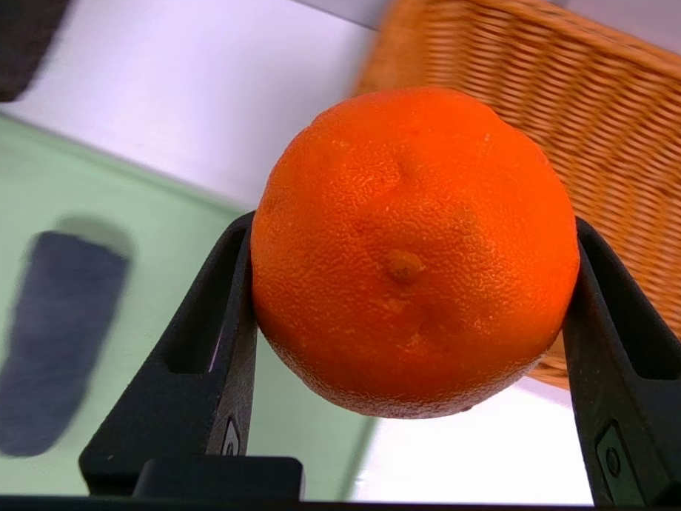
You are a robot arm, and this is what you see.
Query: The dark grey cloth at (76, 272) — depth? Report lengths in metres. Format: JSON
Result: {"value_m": 0.279}
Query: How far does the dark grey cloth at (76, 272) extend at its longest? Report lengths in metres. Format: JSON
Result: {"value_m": 0.122}
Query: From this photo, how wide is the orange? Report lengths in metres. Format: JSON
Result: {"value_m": 0.064}
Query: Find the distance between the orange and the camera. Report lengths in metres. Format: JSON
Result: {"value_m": 0.081}
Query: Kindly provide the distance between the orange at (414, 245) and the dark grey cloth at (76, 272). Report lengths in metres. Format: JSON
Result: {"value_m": 0.265}
